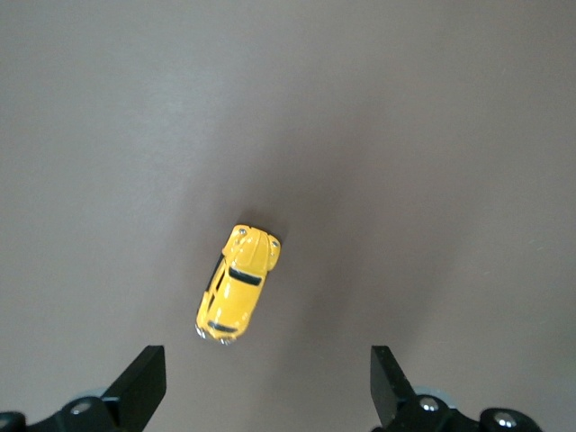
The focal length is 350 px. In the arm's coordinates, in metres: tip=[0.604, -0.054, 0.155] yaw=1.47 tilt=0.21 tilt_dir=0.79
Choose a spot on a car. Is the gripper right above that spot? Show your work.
Car: pixel (237, 283)
Spot straight below the gripper: (252, 257)
Offset right in the picture ≈ -0.014 m
Offset up in the picture ≈ -0.020 m
Picture right, in the arm's axes = (cos(yaw), sin(yaw)) = (cos(1.47), sin(1.47)) = (0.101, 0.995)
Picture up, in the arm's axes = (-sin(yaw), cos(yaw)) = (-0.995, 0.101)
Move = offset right × picture right + offset up × picture up = -0.014 × (0.101, 0.995) + (-0.020) × (-0.995, 0.101) = (0.018, -0.016) m
Goal = tip + move = (0.604, -0.054) + (0.018, -0.016) = (0.622, -0.070) m
Distance to move = √(0.018² + (-0.016)²) = 0.024 m
Lined up (within 0.02 m)? 0.024 ≥ 0.02, so no
